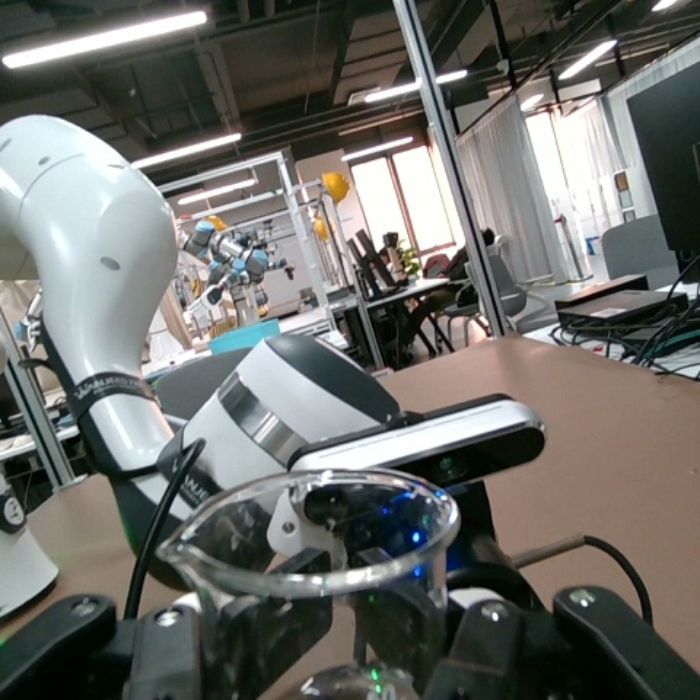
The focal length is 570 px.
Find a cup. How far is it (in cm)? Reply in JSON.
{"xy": [346, 543], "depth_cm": 14.3}
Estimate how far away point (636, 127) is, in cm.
109.5
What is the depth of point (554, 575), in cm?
48.0
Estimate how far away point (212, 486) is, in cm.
34.7
